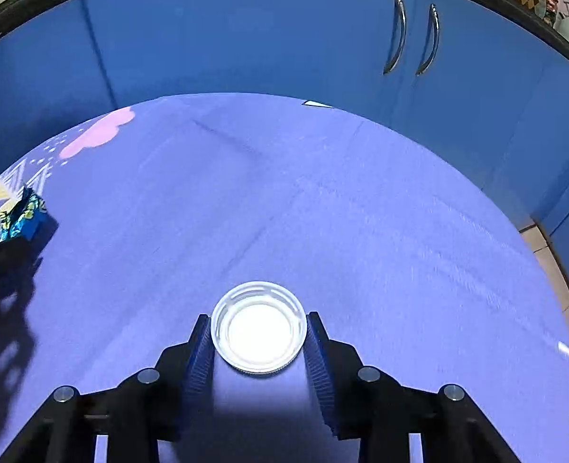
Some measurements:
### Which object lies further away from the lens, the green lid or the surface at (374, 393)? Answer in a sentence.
I'd need a view that shows the green lid, and this one doesn't.

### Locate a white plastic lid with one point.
(259, 333)

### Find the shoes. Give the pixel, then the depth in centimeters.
I can't see the shoes here.

